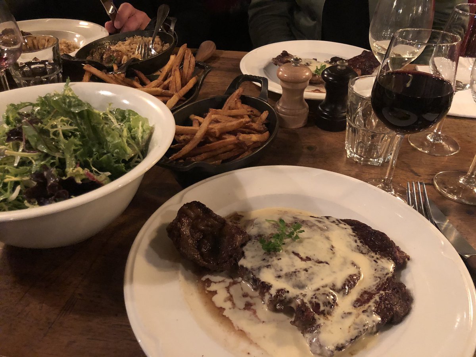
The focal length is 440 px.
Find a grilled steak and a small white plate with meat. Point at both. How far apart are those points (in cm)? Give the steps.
Grilled steak: pixel (354, 63), depth ≈ 71.5 cm
Small white plate with meat: pixel (302, 51), depth ≈ 82.5 cm
Gap across the image ≈ 8.5 cm
Depth gap = 82.5 - 71.5 = 11.0 cm
Straight-line distance = √(gap across the image² + depth gap²) = √(8.5² + 11.0²) = 13.9 cm
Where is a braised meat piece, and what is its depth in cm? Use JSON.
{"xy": [206, 237], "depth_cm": 41.0}
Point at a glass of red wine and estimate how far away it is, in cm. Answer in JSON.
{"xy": [414, 88], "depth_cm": 43.8}
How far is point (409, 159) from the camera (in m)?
0.545
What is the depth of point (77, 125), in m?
0.430
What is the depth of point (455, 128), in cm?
59.7
